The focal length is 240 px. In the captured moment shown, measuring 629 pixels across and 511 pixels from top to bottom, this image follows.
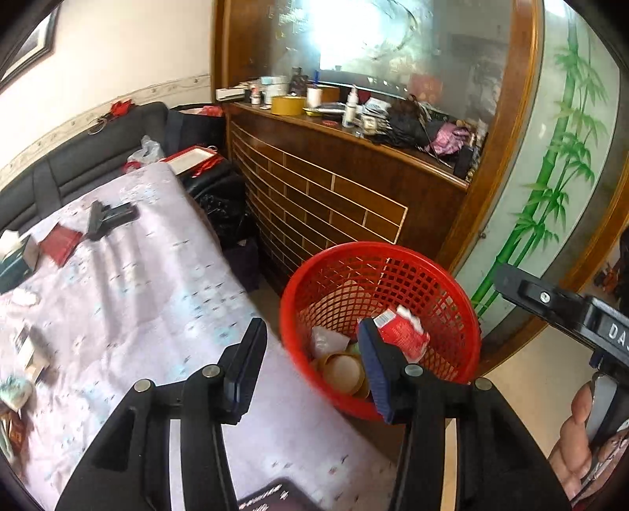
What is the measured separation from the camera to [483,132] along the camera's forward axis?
1.154ft

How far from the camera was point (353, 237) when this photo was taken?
0.645 m

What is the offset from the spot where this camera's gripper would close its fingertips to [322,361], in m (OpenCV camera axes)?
(0.011, 0.084, 0.141)

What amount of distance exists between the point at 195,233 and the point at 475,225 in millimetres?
485

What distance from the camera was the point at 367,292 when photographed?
330 millimetres

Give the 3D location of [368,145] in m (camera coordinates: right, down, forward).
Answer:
(0.115, -0.244, 0.458)

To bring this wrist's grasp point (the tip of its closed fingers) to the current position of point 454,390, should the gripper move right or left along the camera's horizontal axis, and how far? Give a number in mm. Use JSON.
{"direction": "right", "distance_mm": 47}

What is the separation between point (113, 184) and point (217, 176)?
21.96 inches

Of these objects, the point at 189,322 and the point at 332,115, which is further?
the point at 332,115

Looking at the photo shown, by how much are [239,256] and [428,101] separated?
2.953ft

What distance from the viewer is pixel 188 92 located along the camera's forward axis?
1159mm

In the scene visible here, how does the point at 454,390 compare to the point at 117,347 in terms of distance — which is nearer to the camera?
the point at 454,390

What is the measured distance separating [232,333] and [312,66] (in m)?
0.876

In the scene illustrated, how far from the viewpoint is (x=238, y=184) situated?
1.028 metres

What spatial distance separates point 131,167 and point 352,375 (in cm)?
131.1

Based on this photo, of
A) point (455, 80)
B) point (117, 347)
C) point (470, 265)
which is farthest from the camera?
point (470, 265)

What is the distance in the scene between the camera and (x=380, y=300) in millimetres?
334

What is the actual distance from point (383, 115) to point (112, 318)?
582 millimetres

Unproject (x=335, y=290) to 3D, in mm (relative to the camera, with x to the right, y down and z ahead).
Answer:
(29, 37, 309)

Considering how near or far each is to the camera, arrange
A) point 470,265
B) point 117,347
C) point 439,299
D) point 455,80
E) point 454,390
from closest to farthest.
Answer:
point 454,390 → point 117,347 → point 439,299 → point 455,80 → point 470,265

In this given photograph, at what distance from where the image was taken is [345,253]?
285mm

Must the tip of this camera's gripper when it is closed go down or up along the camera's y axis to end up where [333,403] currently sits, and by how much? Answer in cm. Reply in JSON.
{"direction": "down", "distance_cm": 7.0}

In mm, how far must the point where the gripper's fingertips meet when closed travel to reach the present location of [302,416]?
109

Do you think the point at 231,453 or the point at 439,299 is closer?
the point at 231,453

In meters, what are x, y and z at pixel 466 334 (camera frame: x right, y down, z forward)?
(0.166, 0.079, 0.216)

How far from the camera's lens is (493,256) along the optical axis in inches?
18.99

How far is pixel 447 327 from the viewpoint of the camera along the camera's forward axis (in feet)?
0.826
